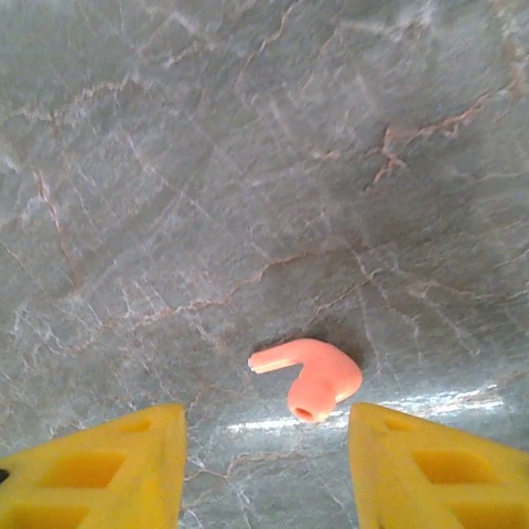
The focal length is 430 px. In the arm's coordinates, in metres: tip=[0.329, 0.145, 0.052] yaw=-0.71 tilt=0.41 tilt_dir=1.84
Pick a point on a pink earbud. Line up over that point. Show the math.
Pink earbud: at (328, 379)
Where the gripper would land: (304, 361)
Error right in the image ~ 0.007 m
Error up in the image ~ -0.004 m
Image right, in the arm's axes = (cos(yaw), sin(yaw)) = (cos(-0.71), sin(-0.71)) = (0.758, -0.652)
Image up, in the arm's axes = (-sin(yaw), cos(yaw)) = (0.652, 0.758)
Move = error right * image right + error up * image up = 0.007 * (0.758, -0.652) + (-0.004) * (0.652, 0.758) = (0.003, -0.008) m
Target = tip + move = (0.329, 0.145) + (0.003, -0.008) = (0.332, 0.137) m
Length of the move = sqrt(0.003**2 + (-0.008)**2) = 0.009 m
Lined up before moving (within 0.02 m)? 0.009 < 0.02, so yes
